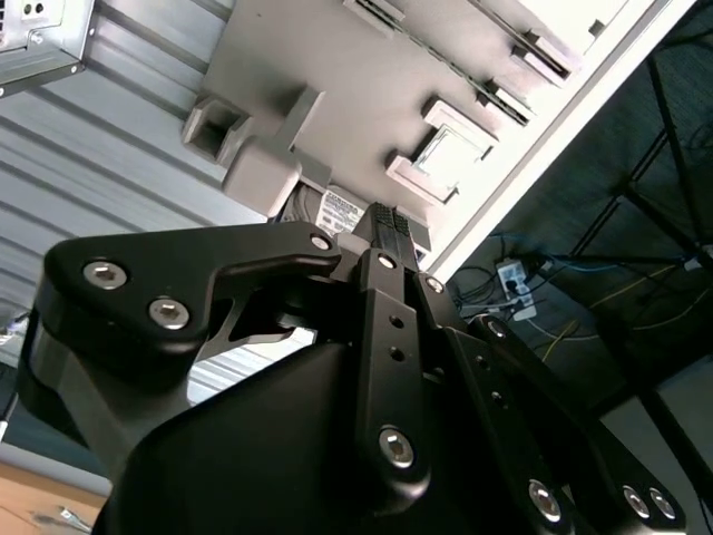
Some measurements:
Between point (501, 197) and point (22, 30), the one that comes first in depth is point (22, 30).
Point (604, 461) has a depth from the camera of 86 mm.
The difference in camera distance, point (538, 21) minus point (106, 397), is 217 mm.
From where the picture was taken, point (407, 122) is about 320 mm away.
